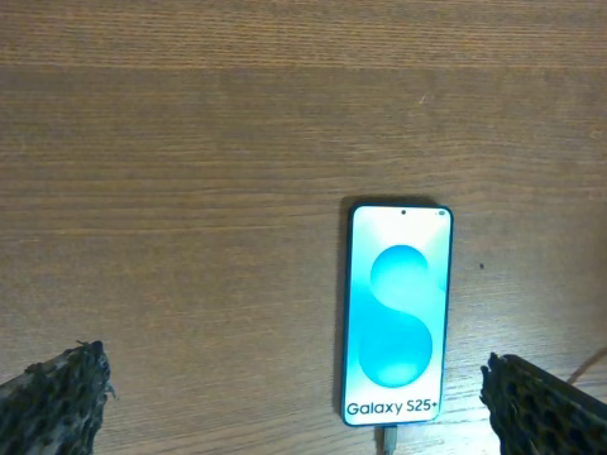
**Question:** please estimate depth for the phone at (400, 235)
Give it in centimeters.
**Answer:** Around 28.7 cm

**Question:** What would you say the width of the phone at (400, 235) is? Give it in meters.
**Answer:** Around 0.074 m

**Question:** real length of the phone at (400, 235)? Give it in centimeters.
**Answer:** Around 15.5 cm

